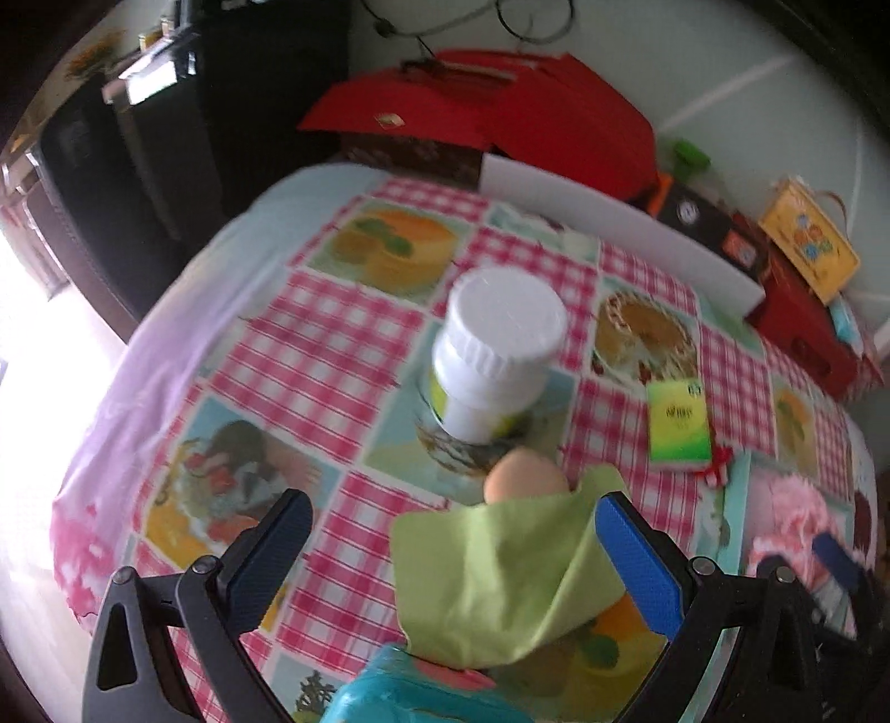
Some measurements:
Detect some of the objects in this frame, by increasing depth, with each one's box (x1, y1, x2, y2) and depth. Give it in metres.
white plastic bottle: [431, 267, 567, 444], 0.129 m
green cloth: [390, 465, 626, 669], 0.166 m
brown egg: [483, 448, 570, 504], 0.191 m
green yellow small box: [646, 379, 712, 469], 0.198 m

